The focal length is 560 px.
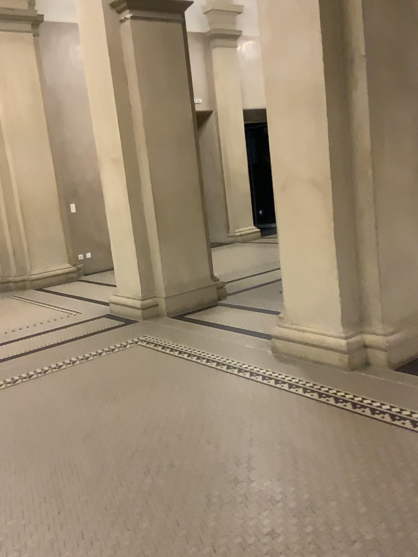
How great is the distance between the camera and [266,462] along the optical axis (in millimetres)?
2726

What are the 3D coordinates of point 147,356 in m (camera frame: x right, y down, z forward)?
(-0.49, 0.63, 4.54)

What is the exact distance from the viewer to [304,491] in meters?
2.46

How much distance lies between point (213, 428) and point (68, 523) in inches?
39.1

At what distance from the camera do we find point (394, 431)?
115 inches

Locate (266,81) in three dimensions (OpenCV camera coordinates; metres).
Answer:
(0.41, -1.39, 3.94)

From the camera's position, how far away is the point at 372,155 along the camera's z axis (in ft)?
12.4

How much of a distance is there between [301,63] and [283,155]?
0.63 m

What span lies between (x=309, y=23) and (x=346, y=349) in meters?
2.21

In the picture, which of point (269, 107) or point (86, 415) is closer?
point (86, 415)

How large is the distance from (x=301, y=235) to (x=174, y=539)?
2.38m

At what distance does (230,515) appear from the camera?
2.34 metres

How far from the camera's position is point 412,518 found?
87.1 inches

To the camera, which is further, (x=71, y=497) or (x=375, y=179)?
(x=375, y=179)

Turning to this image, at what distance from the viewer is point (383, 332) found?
13.0ft

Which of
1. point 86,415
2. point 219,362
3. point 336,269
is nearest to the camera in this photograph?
point 86,415

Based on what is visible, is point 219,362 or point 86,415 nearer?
point 86,415

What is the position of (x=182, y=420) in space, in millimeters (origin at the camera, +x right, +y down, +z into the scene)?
(-156, 827, 3286)

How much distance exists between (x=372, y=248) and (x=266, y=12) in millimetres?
1758

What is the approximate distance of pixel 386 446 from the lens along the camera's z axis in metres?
2.76

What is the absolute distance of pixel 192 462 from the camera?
9.16 ft

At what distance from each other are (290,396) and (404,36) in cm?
251

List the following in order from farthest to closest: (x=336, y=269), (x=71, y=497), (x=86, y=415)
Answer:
(x=336, y=269) > (x=86, y=415) > (x=71, y=497)
